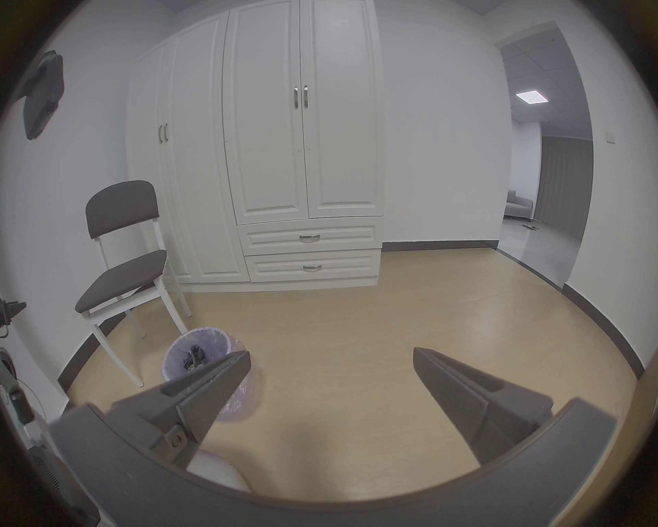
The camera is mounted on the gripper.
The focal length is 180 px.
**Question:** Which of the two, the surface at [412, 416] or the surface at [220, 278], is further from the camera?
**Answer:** The surface at [220, 278]

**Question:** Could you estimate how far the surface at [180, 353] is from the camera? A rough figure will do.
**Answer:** 43 centimetres

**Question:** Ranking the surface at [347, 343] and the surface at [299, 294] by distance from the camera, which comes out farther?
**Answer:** The surface at [299, 294]

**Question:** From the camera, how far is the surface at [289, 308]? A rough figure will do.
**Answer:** 96 centimetres

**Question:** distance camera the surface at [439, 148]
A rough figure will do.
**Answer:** 120 centimetres

